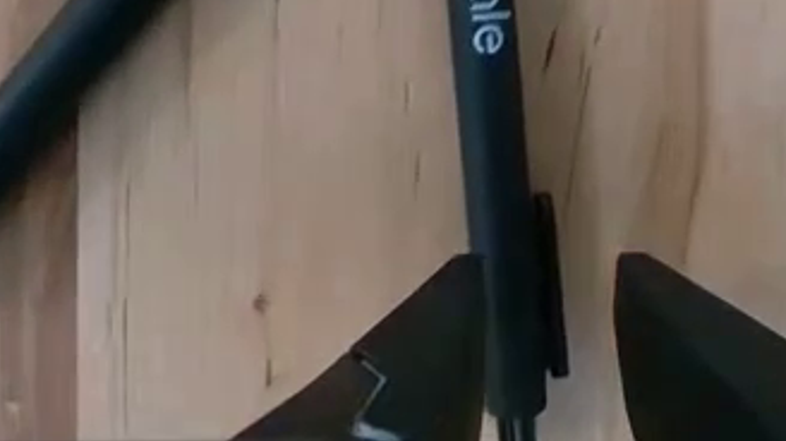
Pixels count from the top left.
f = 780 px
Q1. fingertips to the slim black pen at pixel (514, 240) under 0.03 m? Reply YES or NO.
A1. YES

